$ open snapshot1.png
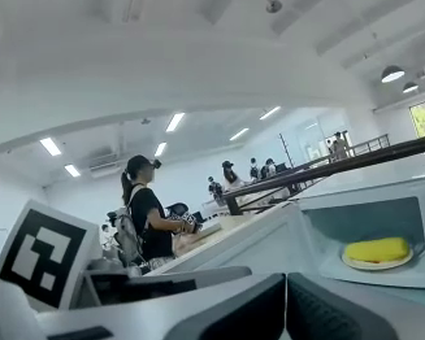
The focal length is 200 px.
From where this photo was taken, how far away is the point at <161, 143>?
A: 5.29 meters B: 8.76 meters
A
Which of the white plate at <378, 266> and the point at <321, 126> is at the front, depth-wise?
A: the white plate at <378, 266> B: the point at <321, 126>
A
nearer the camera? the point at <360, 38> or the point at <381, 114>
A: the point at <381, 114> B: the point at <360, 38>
B
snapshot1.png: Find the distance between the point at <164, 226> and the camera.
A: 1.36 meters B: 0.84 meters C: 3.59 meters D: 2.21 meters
A
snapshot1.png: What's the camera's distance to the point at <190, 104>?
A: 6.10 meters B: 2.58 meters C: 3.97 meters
B
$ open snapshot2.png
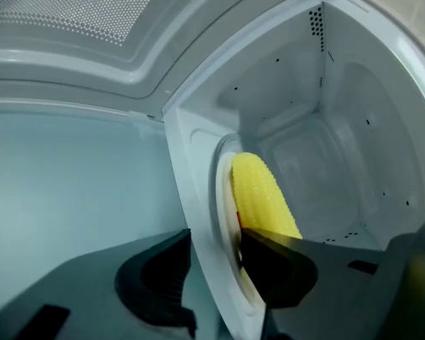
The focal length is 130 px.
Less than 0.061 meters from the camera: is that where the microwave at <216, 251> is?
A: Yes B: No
B
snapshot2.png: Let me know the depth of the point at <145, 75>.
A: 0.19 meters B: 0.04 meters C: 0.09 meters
C
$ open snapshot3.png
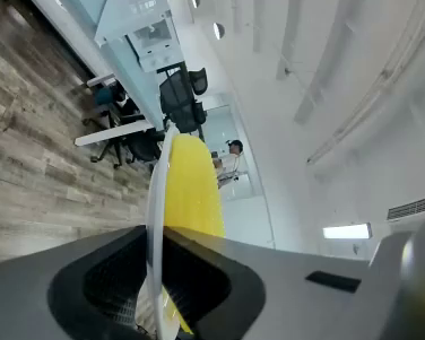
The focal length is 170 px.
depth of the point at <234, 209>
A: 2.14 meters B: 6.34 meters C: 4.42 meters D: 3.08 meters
C
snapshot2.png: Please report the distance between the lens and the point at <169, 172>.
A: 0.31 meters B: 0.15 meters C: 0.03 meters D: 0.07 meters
B
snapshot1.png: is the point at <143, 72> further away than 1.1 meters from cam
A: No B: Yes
B
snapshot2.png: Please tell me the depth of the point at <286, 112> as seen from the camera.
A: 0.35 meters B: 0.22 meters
B
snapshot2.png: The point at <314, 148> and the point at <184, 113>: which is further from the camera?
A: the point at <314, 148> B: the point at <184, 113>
A
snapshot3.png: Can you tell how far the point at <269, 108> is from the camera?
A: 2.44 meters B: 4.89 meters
B
